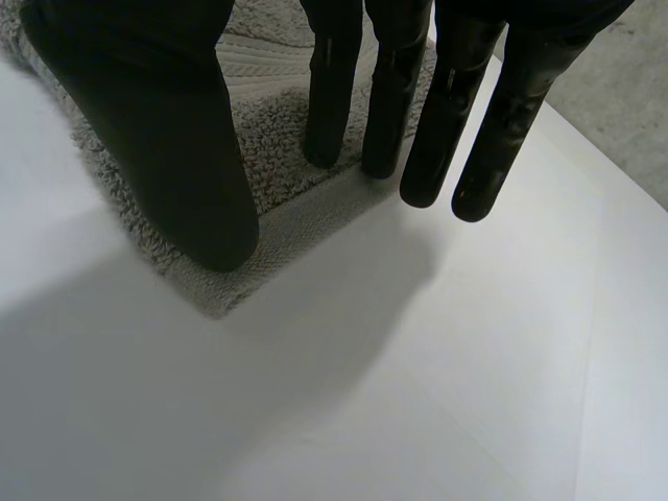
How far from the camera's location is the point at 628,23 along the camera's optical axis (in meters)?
0.478

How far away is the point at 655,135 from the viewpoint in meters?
0.506

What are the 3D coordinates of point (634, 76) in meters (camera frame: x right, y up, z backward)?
(0.369, 0.207, -0.494)

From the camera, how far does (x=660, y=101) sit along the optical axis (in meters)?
0.491

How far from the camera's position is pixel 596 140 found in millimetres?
541

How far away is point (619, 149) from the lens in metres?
0.532

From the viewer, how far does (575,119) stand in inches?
21.44

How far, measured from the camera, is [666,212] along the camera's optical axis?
50.6 centimetres

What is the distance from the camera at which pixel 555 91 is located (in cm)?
54.3

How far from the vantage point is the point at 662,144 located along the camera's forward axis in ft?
1.660
